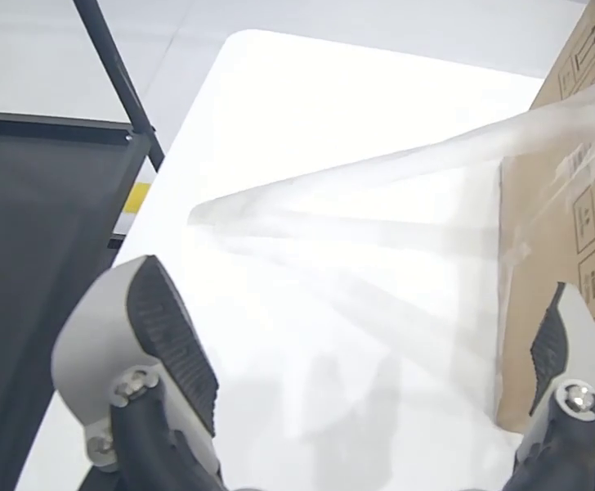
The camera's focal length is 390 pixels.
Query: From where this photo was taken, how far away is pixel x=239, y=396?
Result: 24.9 centimetres
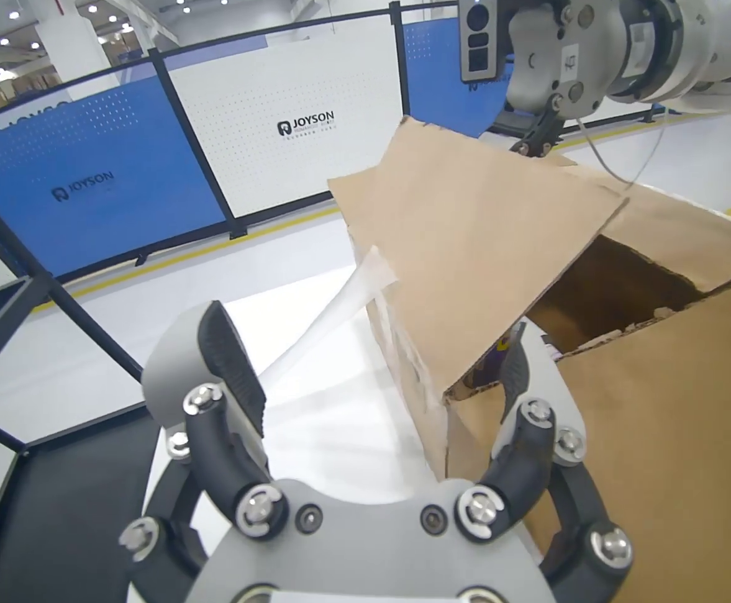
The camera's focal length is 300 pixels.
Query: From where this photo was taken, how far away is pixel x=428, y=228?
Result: 21.1 centimetres
